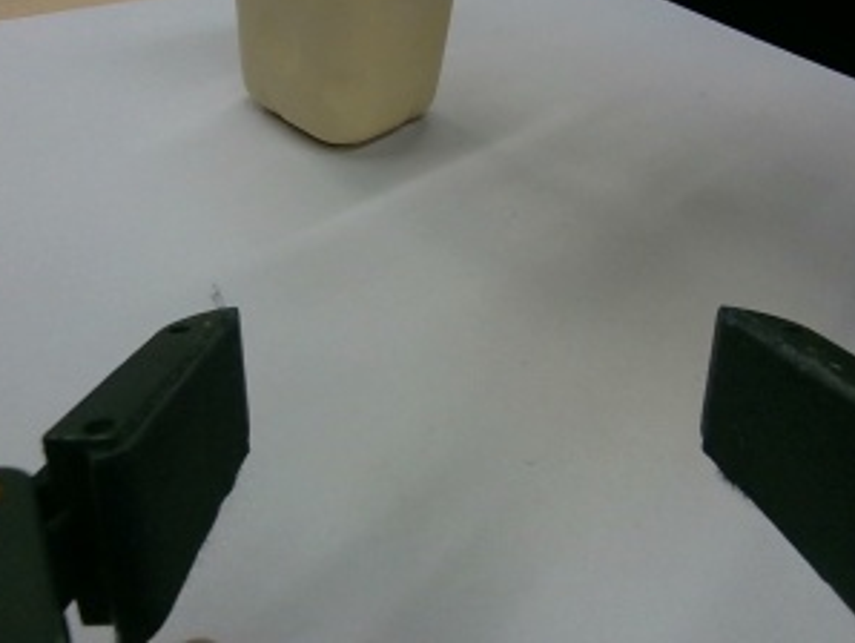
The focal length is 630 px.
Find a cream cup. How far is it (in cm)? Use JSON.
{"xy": [342, 30], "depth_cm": 26.2}
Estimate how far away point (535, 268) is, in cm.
26.9
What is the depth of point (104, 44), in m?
0.354
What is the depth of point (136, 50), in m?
0.354
